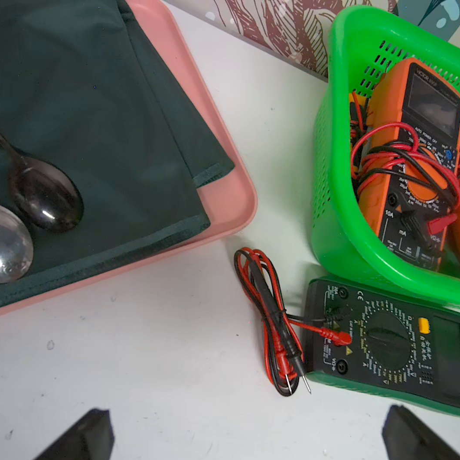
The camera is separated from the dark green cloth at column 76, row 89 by 242 mm.
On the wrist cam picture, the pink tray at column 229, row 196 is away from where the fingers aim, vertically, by 12 mm up.
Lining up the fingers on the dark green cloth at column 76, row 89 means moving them 143 mm to the left and 93 mm up.
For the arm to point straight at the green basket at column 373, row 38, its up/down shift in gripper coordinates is 136 mm up.
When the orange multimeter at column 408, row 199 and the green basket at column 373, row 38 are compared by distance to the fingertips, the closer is the orange multimeter.
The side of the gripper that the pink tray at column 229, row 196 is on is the left.
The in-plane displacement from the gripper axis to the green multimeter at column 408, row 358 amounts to 132 mm to the right and 93 mm down.
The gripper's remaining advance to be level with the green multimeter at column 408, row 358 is 116 mm.
